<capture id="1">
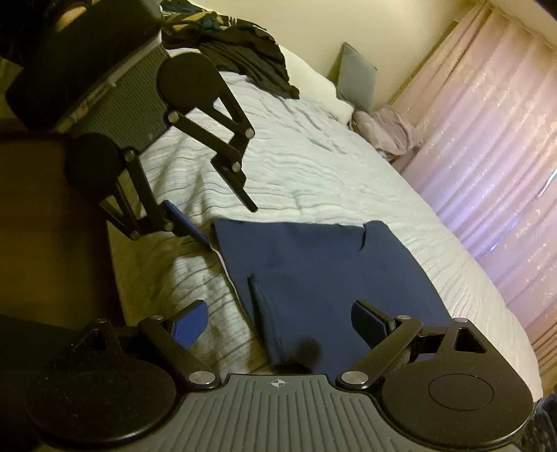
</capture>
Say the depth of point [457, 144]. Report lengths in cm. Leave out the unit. 171
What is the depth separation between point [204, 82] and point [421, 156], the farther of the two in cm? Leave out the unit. 178
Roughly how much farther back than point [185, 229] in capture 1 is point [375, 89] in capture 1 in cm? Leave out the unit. 173
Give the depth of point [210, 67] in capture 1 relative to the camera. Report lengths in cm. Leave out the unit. 18
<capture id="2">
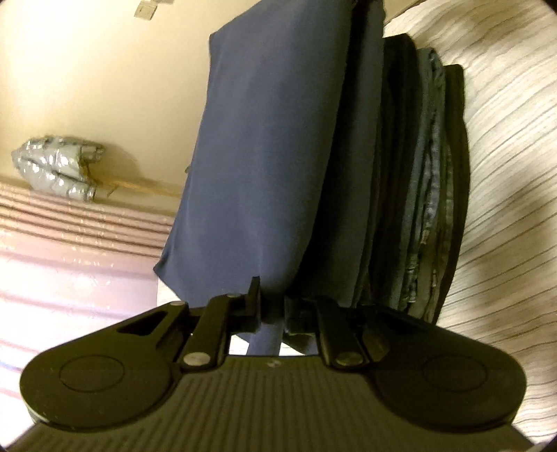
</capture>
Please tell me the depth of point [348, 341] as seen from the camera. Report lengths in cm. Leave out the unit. 7
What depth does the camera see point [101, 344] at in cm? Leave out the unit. 6
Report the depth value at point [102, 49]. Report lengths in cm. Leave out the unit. 76
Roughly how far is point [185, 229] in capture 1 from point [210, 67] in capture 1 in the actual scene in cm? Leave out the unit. 15
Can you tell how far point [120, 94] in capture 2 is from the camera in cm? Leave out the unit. 99
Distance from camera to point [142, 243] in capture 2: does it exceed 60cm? yes
